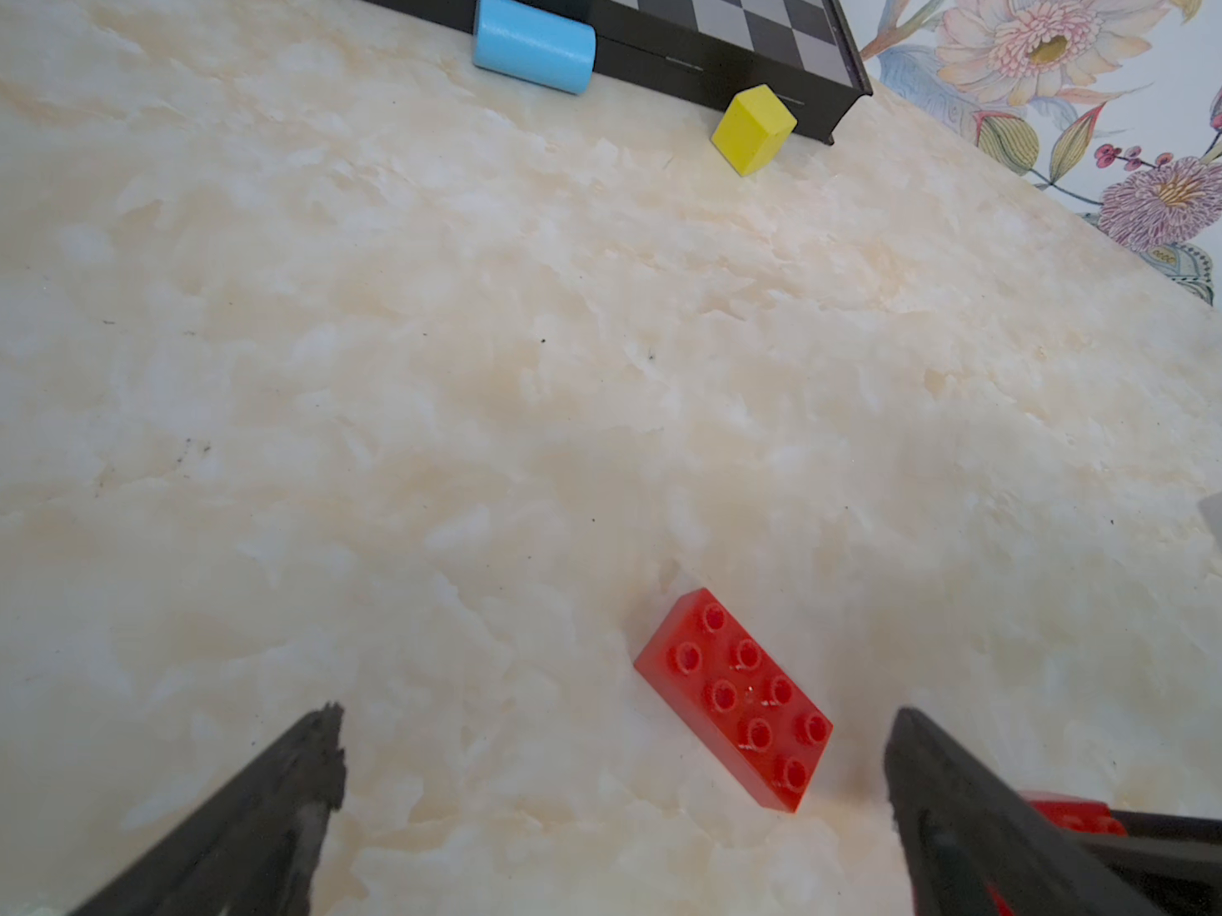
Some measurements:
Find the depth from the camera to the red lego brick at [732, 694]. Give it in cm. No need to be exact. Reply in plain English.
The range from the camera to the red lego brick at [732, 694] is 18cm.
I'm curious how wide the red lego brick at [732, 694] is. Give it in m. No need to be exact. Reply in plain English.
The red lego brick at [732, 694] measures 0.03m across.
